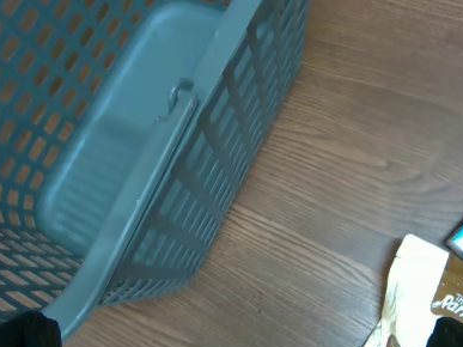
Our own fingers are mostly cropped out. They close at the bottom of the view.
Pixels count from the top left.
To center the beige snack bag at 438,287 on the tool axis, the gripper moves 18.5 cm right and 16.1 cm down.
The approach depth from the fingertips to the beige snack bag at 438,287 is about 21.5 cm.
